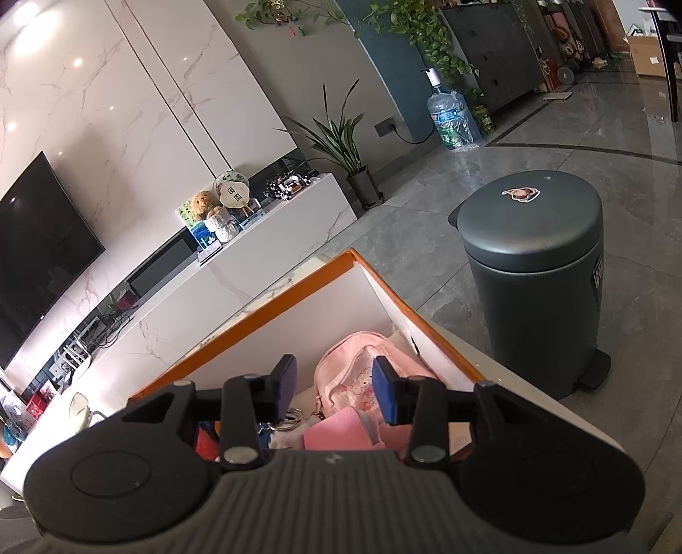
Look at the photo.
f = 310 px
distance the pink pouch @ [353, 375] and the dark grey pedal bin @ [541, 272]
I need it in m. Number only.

0.287

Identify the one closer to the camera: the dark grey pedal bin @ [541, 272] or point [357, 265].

point [357, 265]

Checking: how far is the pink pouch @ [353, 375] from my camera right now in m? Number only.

0.251

